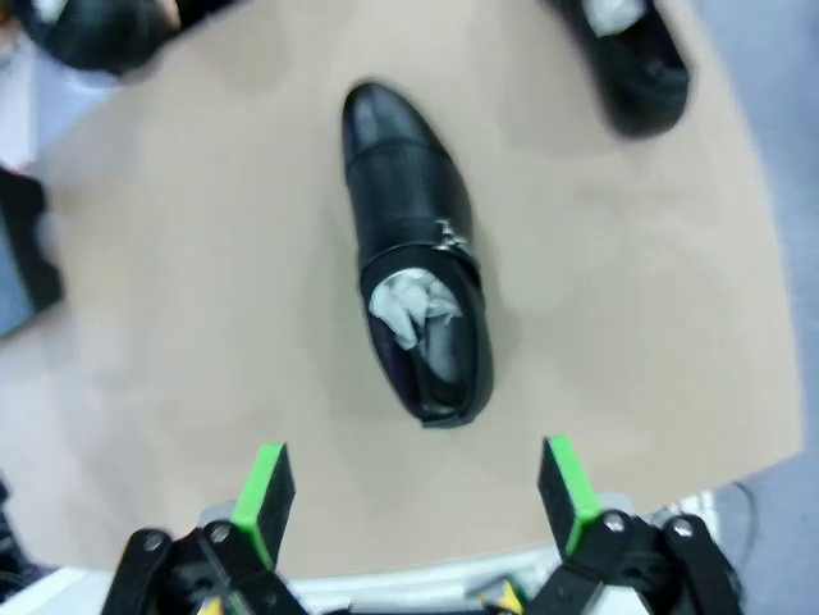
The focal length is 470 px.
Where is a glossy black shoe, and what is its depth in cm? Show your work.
Pixel: (412, 245)
Opposite edges: (357, 262), (468, 245)
Apparent size = √((468 - 357)² + (262 - 245)²) = 112 px
Actual size ≈ 7.5 cm
Depth = focal length · actual size / apparent size = 470 · 7.5 / 112 = 31.5 cm
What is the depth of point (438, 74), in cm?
35.6
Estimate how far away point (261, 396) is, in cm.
42.4
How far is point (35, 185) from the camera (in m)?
0.442
